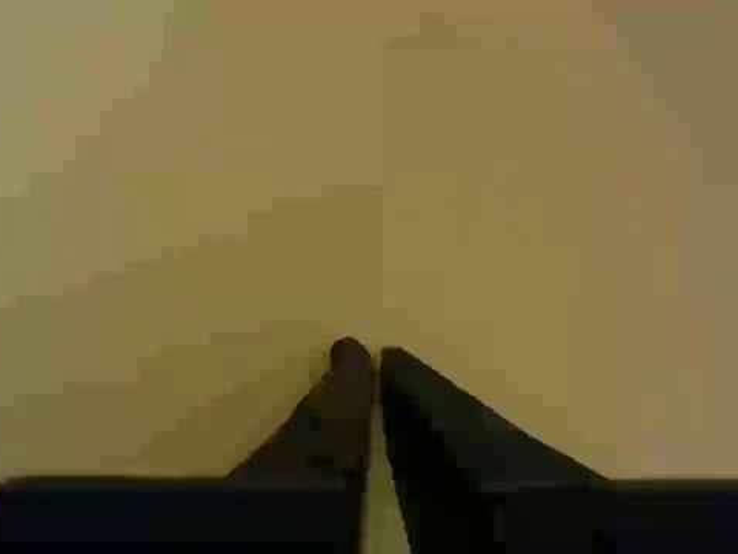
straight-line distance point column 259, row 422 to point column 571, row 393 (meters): 0.073
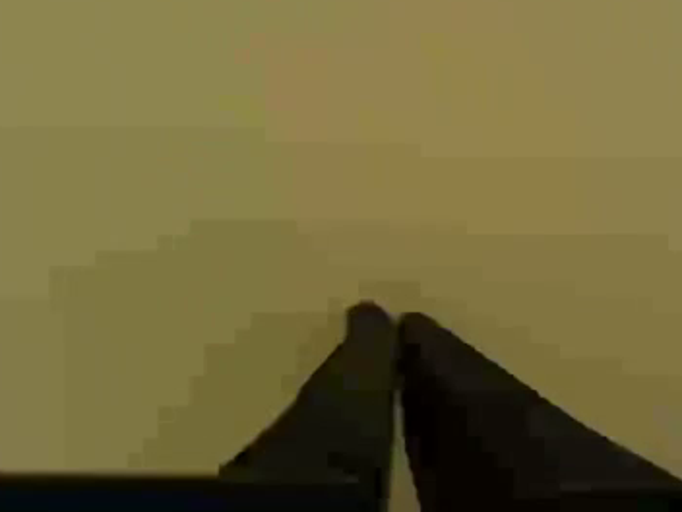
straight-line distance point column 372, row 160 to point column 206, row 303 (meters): 0.038
